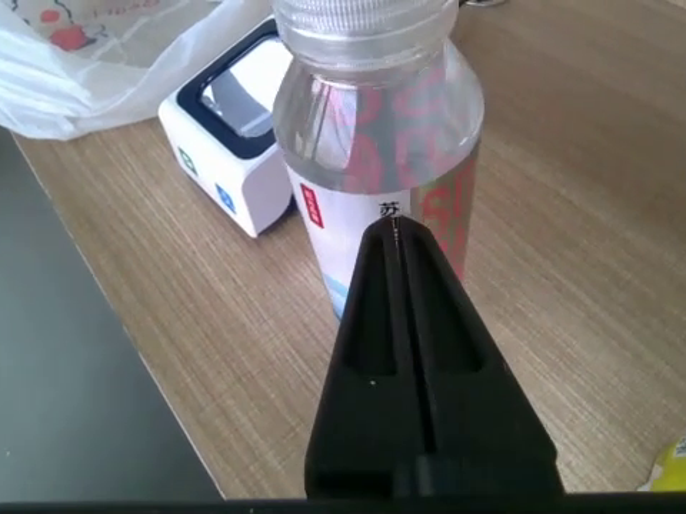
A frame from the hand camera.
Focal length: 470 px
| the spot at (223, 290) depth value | 28 centimeters |
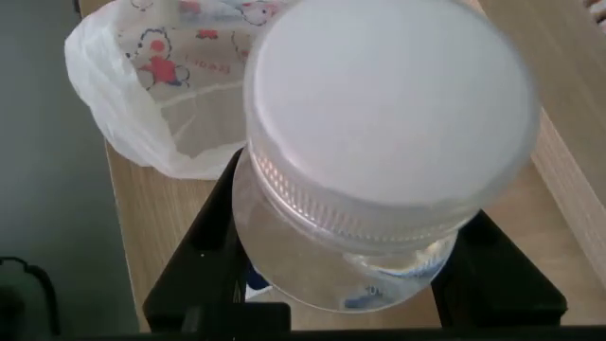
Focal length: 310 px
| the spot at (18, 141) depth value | 93 centimeters |
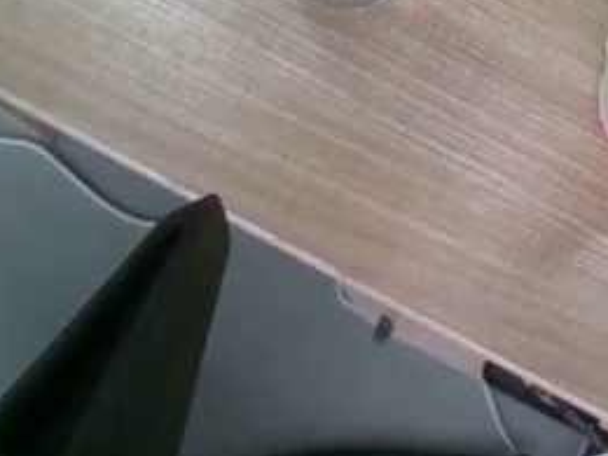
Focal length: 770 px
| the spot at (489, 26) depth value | 33 centimeters |
